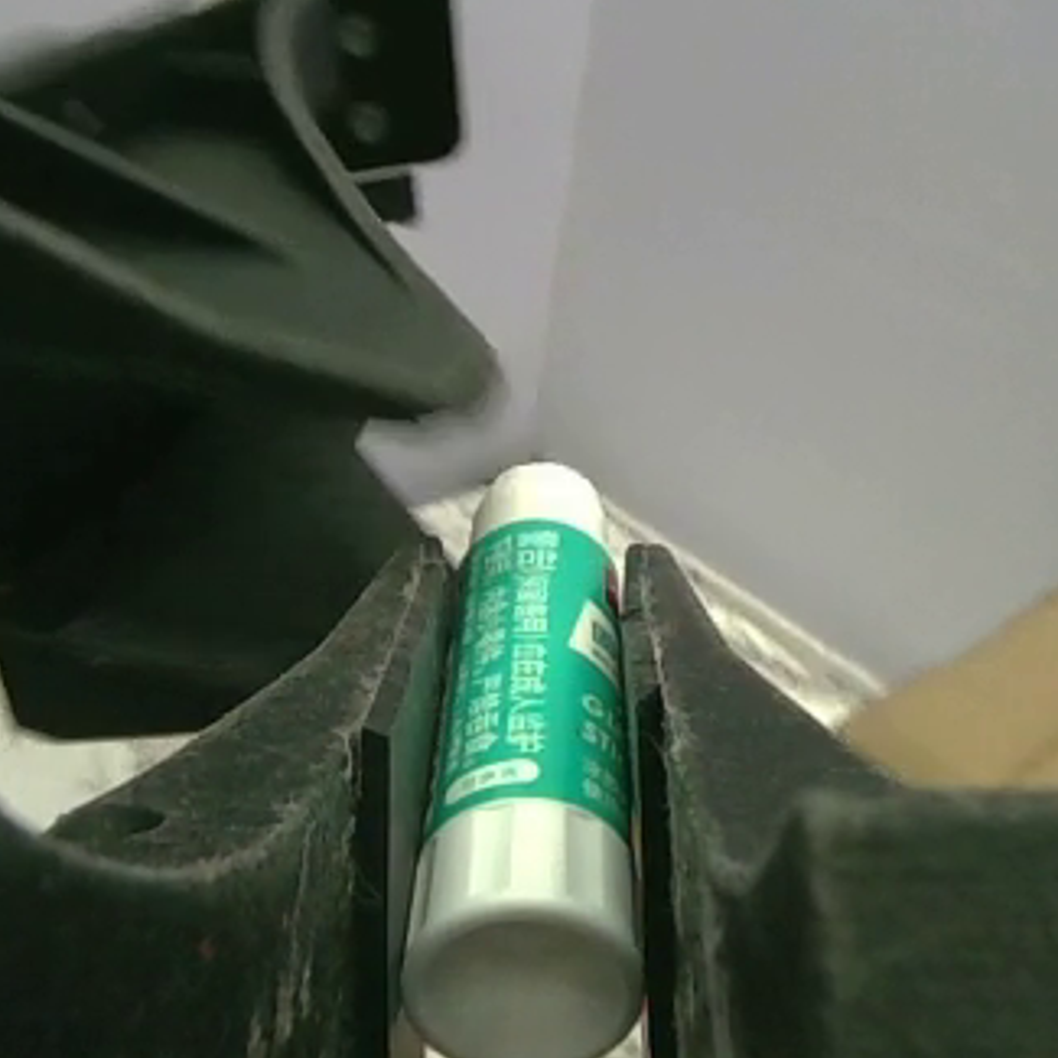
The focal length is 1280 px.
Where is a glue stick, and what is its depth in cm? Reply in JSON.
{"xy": [519, 968], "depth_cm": 9.8}
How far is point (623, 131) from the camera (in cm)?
89.5
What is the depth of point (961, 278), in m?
0.722
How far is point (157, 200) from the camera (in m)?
0.157
